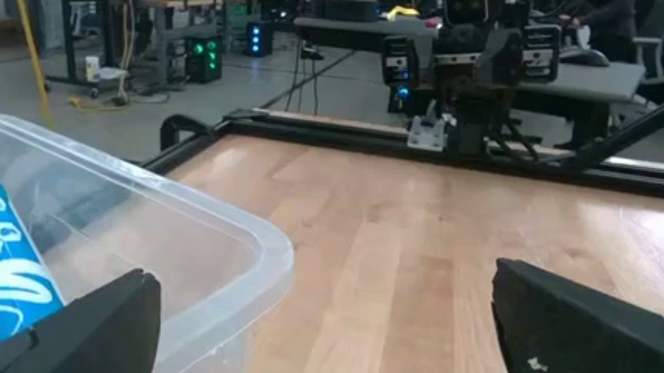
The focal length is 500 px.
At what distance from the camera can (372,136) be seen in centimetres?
80.3

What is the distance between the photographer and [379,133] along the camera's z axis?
2.653 feet

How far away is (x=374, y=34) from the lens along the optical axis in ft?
4.134

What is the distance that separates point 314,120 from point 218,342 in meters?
0.749

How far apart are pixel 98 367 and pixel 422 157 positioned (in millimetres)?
709

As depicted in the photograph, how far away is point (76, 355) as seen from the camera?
66 mm

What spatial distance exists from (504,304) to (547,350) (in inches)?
0.60

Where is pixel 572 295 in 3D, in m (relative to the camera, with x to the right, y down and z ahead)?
(0.040, 0.018, 0.088)

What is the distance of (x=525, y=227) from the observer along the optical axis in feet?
1.905

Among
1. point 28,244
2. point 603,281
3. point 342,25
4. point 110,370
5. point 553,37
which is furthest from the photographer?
point 342,25

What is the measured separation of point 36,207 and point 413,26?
123.0cm

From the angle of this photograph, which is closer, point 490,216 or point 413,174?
point 490,216

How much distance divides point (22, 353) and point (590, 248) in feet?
1.874

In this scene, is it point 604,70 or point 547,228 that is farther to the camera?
point 604,70

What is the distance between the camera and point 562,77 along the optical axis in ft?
3.921

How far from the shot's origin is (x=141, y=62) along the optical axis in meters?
4.765

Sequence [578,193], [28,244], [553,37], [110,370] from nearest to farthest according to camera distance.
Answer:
[110,370], [28,244], [553,37], [578,193]

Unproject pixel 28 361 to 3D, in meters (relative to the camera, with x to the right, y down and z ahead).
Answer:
(-0.039, 0.023, 0.060)

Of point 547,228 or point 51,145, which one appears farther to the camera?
point 547,228

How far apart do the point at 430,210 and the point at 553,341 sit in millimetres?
513

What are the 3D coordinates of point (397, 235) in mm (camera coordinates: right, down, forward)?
(66, 50, 527)

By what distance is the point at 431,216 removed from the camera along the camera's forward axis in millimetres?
582

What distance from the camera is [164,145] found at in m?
0.744
